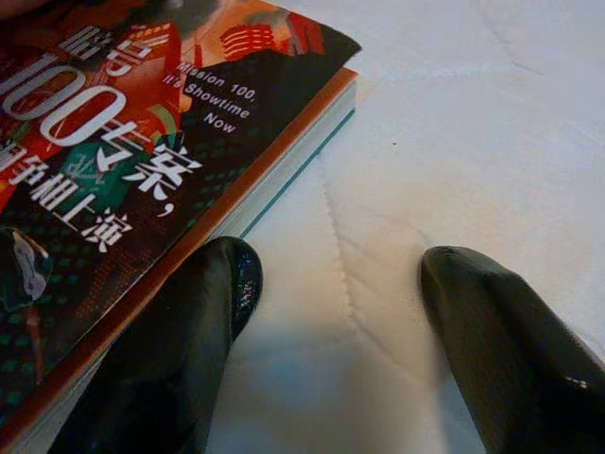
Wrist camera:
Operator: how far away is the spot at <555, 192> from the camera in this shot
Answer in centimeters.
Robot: Maybe 11.6 cm.
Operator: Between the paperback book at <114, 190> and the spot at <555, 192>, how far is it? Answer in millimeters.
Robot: Just about 128 mm.
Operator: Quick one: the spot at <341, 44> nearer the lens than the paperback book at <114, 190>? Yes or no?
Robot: No
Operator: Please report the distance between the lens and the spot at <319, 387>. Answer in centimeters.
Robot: It's 9.2 cm away.
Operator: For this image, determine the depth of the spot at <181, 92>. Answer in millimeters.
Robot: 117 mm or so.
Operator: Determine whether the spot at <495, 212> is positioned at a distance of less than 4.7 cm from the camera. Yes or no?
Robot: No
